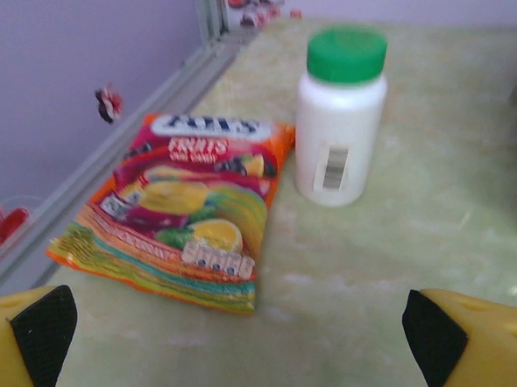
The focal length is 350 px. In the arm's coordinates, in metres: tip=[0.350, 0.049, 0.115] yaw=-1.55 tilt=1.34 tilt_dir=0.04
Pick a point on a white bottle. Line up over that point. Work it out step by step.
White bottle: pixel (343, 85)
Where the gripper would land: below the picture
Error right in the picture ≈ 0.050 m
Error up in the picture ≈ 0.109 m
Picture right, in the arm's axes = (cos(yaw), sin(yaw)) = (cos(-1.55), sin(-1.55)) = (0.021, -1.000)
Picture up, in the arm's axes = (-sin(yaw), cos(yaw)) = (1.000, 0.021)
Move = error right × picture right + error up × picture up = 0.050 × (0.021, -1.000) + 0.109 × (1.000, 0.021) = (0.110, -0.048) m
Goal = tip + move = (0.350, 0.049) + (0.110, -0.048) = (0.460, 0.001) m
Length of the move = √(0.110² + (-0.048)²) = 0.120 m
Lined up already (within 0.02 m)? 0.120 ≥ 0.02, so no
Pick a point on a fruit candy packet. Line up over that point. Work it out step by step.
Fruit candy packet: pixel (173, 227)
Where the gripper would land: below the picture
Error right in the picture ≈ -0.045 m
Error up in the picture ≈ 0.076 m
Picture right, in the arm's axes = (cos(yaw), sin(yaw)) = (cos(-1.55), sin(-1.55)) = (0.021, -1.000)
Picture up, in the arm's axes = (-sin(yaw), cos(yaw)) = (1.000, 0.021)
Move = error right × picture right + error up × picture up = -0.045 × (0.021, -1.000) + 0.076 × (1.000, 0.021) = (0.075, 0.047) m
Goal = tip + move = (0.350, 0.049) + (0.075, 0.047) = (0.425, 0.096) m
Length of the move = √(0.075² + 0.047²) = 0.089 m
Lined up already (within 0.02 m)? 0.089 ≥ 0.02, so no
